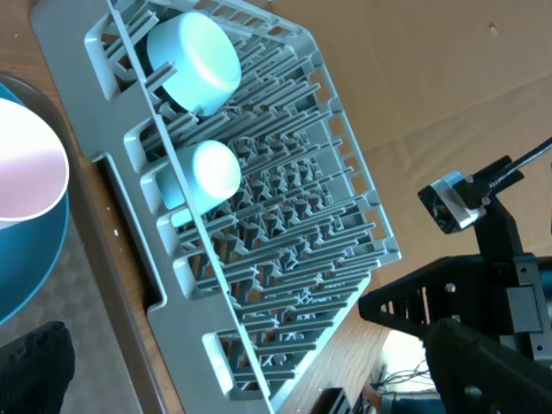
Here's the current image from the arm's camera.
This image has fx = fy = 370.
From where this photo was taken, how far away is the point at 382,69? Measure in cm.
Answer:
About 75.3cm from the camera.
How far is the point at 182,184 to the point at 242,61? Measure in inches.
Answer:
It comes to 14.0in.
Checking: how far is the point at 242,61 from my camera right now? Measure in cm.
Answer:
Estimated at 58.6cm.
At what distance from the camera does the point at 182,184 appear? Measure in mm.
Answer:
Roughly 301mm.
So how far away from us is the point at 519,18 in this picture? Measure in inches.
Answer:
It's 25.6in away.
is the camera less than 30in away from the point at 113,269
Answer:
yep
